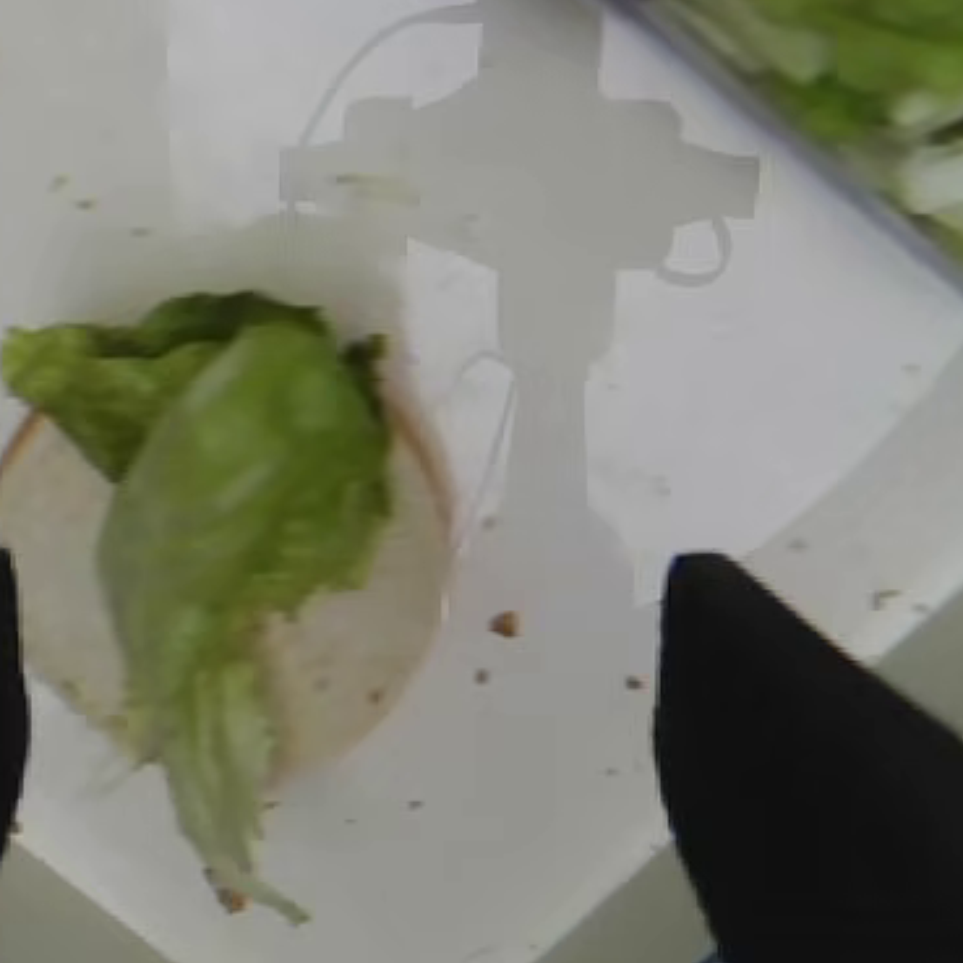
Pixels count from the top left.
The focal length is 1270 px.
### Find the left/right offset of the tray at (698, 364) relative to the tips of the gripper. Reply in plain English.
The left-right offset of the tray at (698, 364) with respect to the end effector is 6.8cm to the right.

### Suppose you drive the end effector forward by 6.3cm. Would you still come up short of the tray at (698, 364)? (yes/no)
yes

